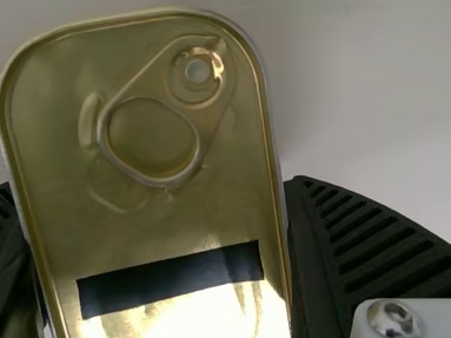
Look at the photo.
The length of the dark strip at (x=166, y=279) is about 4.1 centimetres.
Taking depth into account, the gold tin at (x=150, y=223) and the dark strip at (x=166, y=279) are 1.3 centimetres apart.
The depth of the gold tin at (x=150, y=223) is 9.9 centimetres.
